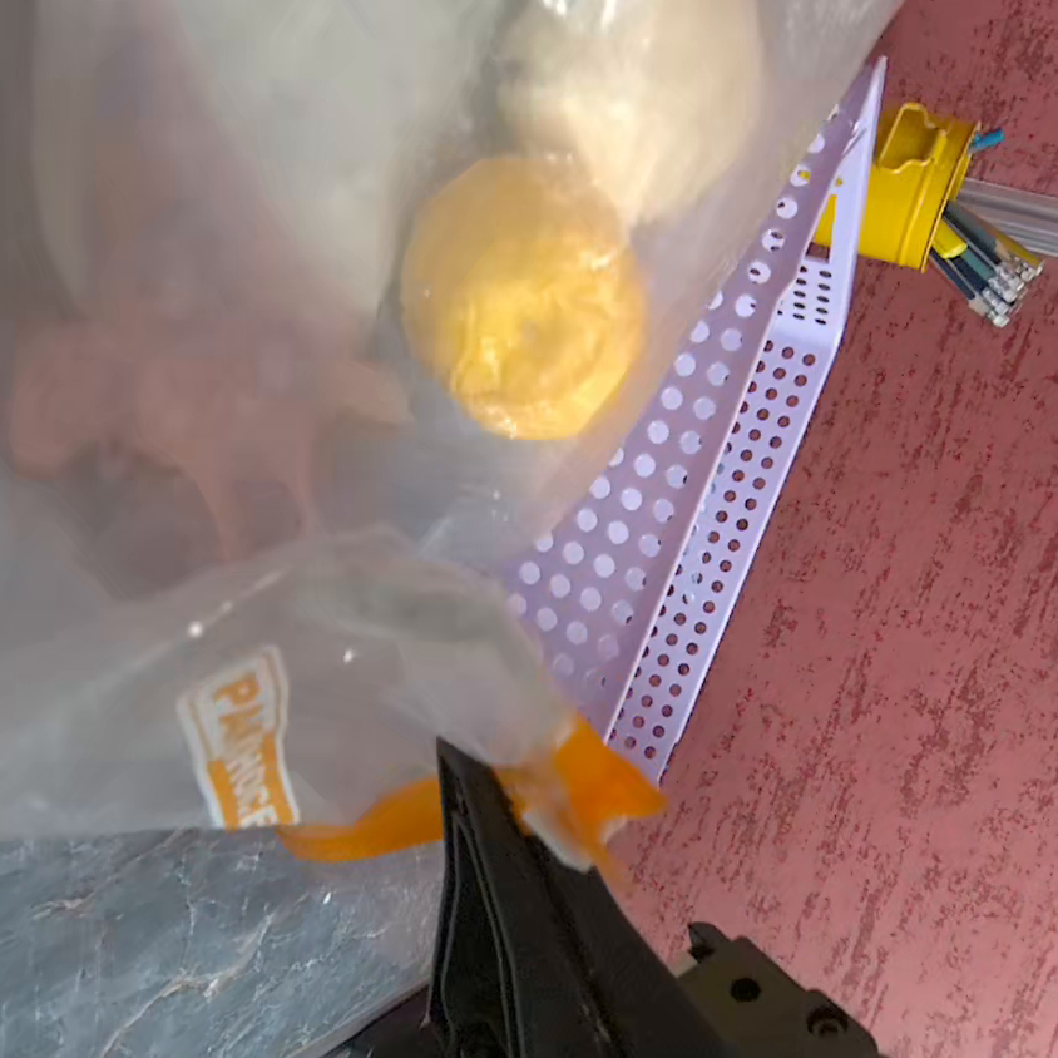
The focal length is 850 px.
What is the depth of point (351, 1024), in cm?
44.1
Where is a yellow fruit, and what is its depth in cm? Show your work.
Position in the image: (524, 288)
Endpoints: (438, 373), (616, 217)
Size in the image = √((616 − 438)² + (373 − 217)²) = 237 px
Actual size ≈ 6.4 cm
Distance = focal length × actual size ÷ size in the image = 850 × 6.4 ÷ 237 = 23.0 cm
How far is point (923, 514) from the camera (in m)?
0.801
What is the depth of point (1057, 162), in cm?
73.0
